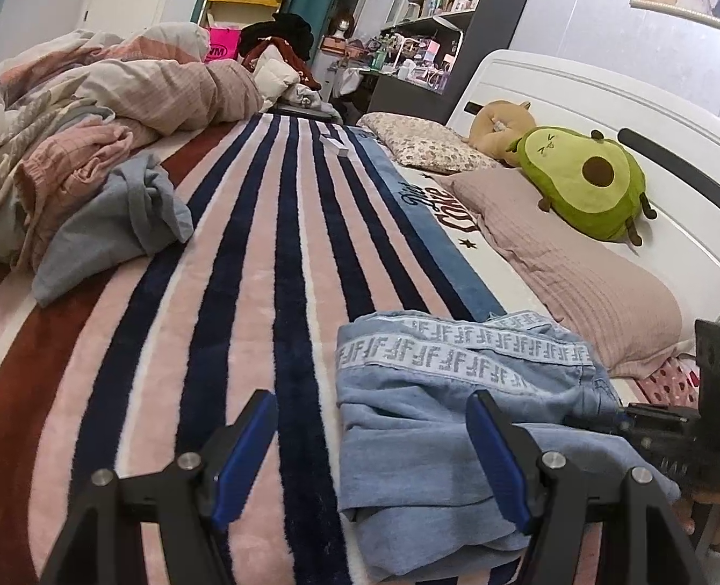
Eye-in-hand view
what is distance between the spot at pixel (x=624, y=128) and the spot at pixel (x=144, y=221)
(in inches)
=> 44.5
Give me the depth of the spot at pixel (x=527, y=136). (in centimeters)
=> 75.4
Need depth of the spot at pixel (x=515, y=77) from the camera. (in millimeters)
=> 1058
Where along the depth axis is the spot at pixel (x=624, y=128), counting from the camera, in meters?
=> 0.641
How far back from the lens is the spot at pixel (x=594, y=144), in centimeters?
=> 62.1
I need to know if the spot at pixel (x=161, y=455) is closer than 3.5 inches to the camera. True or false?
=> False
